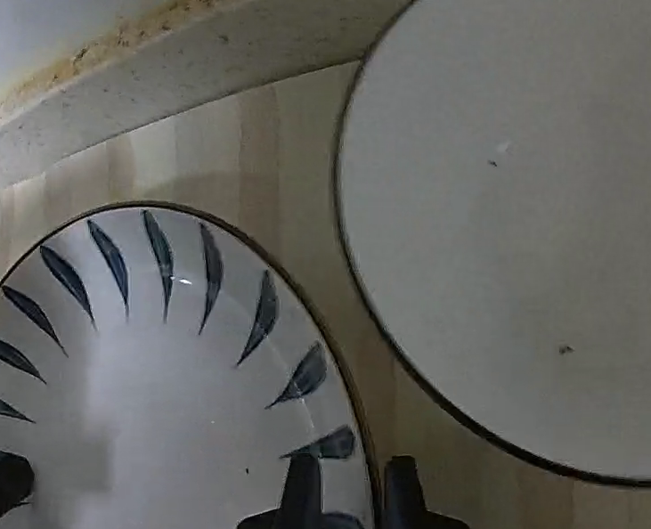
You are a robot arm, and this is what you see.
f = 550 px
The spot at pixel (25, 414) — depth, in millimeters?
It's roughly 178 mm from the lens.
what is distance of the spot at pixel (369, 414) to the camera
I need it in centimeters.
Roughly 14.2 cm.
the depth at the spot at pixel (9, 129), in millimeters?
Its depth is about 191 mm.
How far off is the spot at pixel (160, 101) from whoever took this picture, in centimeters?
It's roughly 18.7 cm from the lens.
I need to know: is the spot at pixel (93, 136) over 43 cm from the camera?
No.
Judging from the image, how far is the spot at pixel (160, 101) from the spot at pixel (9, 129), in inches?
It's about 2.6 in.
